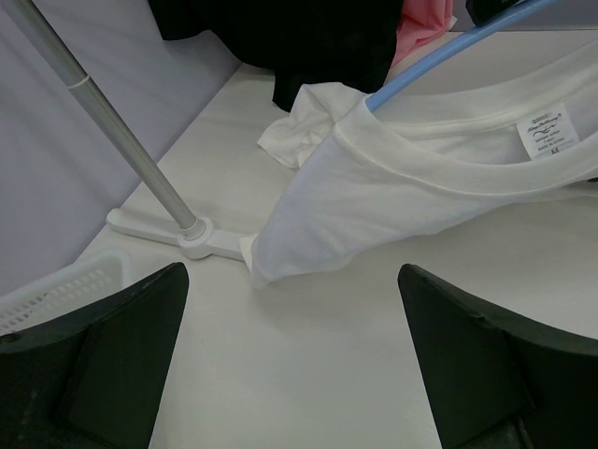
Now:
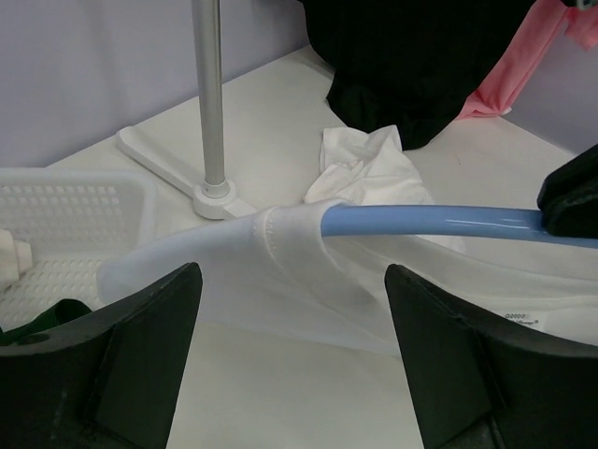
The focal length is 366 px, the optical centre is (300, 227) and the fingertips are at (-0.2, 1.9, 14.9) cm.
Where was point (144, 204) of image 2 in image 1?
[122, 273]
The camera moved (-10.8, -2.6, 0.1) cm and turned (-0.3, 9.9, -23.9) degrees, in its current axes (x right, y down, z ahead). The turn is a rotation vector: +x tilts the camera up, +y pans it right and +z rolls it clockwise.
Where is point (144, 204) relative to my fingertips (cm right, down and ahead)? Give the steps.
Same point in image 1: (122, 273)
Lens distortion: small
Without the rotation = (122, 273) rotated by (0.3, -9.9, 23.9) degrees = (34, 178)
Shift in x = 34 − 144 = -110 px
Pixels from centre = 34 − 300 = -266 px
Depth = (focal length × move right − pixels from centre × move ahead) ÷ shift = (366 × (-10.8) − (-266) × 0.1) ÷ (-110) = (-3952.8 − (-26.6)) ÷ (-110) = -3926.2 ÷ (-110) = 35.7 cm
Right of the camera = (x − centre x) × depth ÷ focal length = (144 − 300) × 35.7 ÷ 366 = -15.2 cm
Down from the camera = (y − centre y) × depth ÷ focal length = (204 − 227) × 35.7 ÷ 366 = -2.2 cm
Offset = (right, down, depth) − fingertips = (-15.2, -2.2, 35.7) − (-0.2, 1.9, 14.9) = (-15.0, -4.1, 20.8) cm
Would closing now pinch that exact spot? no
